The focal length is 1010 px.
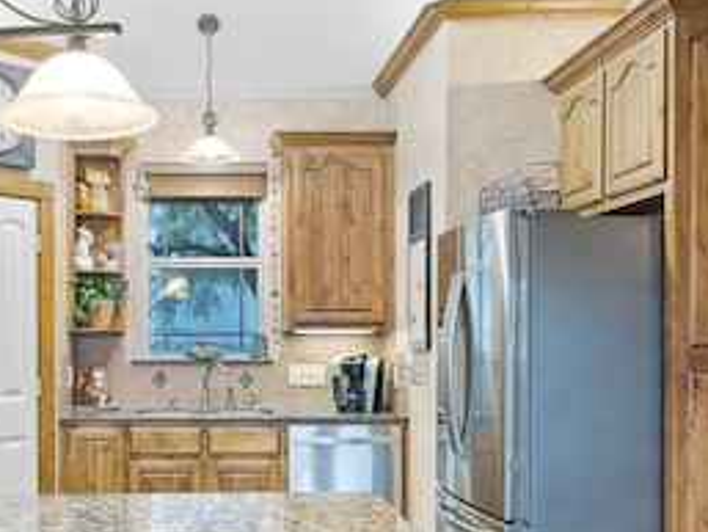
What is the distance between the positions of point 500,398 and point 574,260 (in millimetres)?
516

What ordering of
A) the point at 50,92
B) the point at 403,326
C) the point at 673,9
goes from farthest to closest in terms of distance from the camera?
the point at 403,326
the point at 673,9
the point at 50,92

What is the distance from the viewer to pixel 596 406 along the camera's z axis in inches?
136

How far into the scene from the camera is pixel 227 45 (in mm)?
5501

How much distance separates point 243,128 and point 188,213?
0.59m

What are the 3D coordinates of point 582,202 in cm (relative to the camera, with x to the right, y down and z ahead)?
(86, -23, 411)

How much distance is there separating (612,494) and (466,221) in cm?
117

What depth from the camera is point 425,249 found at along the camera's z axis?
4.79 metres

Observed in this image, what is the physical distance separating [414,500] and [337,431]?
523 mm

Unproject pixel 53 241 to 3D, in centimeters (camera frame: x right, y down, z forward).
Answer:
(-151, -13, 493)

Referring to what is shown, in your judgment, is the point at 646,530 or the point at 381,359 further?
the point at 381,359

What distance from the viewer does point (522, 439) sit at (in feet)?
11.3

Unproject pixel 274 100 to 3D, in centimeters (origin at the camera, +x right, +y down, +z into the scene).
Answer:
(-48, -94, 589)

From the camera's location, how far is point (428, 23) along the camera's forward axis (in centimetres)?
459

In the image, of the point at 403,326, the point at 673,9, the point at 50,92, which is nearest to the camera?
the point at 50,92

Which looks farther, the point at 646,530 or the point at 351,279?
the point at 351,279

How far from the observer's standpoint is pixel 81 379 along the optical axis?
5596mm

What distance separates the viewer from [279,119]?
232 inches

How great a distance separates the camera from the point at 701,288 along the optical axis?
133 inches

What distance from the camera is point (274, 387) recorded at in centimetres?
582

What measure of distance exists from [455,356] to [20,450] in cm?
223

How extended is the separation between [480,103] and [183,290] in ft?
7.25

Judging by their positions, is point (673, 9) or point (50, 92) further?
point (673, 9)
